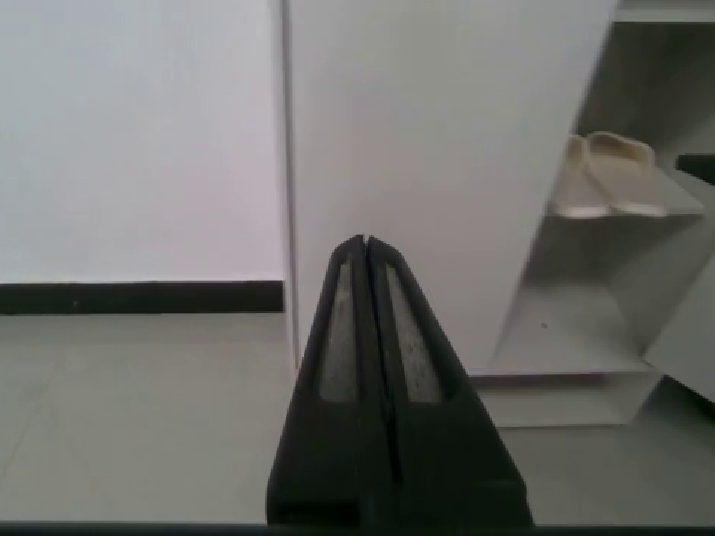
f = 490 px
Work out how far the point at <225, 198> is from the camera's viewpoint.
about 22.8 inches

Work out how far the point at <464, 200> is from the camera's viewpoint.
about 14.5 inches

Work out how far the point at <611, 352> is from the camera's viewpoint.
about 21.9 inches

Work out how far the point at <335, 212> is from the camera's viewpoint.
about 14.3 inches

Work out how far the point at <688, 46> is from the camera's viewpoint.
about 19.4 inches

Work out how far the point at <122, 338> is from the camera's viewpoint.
about 24.9 inches

